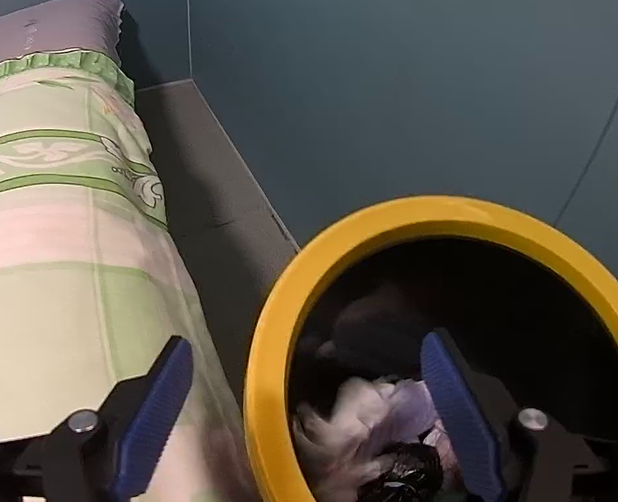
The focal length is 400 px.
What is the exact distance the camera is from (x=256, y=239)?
96.9 cm

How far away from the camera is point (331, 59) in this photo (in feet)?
1.901

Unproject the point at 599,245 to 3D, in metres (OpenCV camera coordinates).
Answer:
(0.250, -0.003, 0.282)

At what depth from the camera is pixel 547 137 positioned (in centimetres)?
30.0

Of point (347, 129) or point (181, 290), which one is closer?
point (181, 290)

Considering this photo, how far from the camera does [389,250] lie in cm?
25.9

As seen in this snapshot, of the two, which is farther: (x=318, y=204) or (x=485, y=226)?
(x=318, y=204)

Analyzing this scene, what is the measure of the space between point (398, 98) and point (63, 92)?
41.8 cm

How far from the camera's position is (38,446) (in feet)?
0.214

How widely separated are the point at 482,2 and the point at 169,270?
37.4 centimetres

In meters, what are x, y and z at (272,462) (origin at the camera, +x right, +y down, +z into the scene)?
(-0.015, 0.087, 0.150)

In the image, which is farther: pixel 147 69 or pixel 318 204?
pixel 147 69

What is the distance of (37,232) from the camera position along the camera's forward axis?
0.243m

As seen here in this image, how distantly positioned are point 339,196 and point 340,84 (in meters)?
0.200

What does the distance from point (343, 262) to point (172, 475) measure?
152 millimetres

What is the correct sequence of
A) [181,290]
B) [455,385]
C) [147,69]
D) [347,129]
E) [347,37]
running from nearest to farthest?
[455,385]
[181,290]
[347,37]
[347,129]
[147,69]

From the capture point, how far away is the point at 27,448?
0.065m

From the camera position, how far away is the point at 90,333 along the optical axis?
0.688ft

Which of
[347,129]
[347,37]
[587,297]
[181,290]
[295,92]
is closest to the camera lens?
[587,297]

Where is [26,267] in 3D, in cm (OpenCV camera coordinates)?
(-18.8, 1.3, 22.1)

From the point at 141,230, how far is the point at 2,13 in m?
1.384

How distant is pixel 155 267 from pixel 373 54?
1.279 feet

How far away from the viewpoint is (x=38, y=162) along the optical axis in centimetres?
29.5
